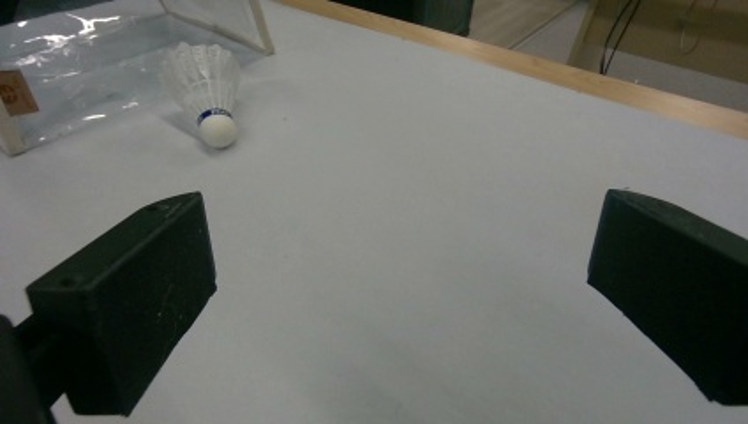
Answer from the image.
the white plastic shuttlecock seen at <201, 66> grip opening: 4.9 centimeters
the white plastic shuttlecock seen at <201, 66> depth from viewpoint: 29.3 centimeters
